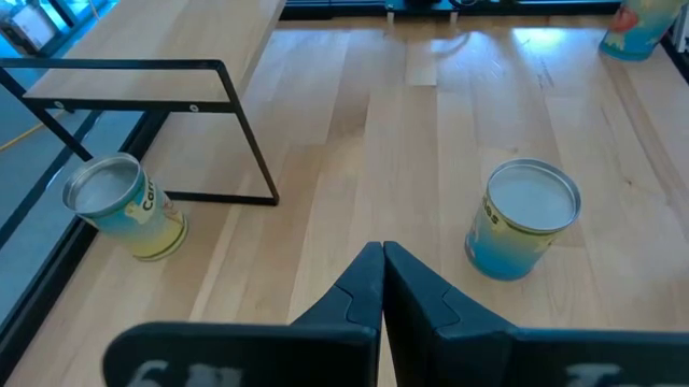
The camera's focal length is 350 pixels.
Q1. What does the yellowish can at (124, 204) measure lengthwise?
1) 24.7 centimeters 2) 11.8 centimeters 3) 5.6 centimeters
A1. 2

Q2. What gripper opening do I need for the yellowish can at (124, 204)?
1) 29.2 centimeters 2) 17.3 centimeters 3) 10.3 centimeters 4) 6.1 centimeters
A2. 4

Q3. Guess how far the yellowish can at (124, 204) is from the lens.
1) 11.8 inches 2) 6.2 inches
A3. 1

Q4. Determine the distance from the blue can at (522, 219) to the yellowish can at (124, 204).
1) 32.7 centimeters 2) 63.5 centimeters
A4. 1

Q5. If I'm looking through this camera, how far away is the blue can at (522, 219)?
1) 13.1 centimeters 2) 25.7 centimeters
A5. 2

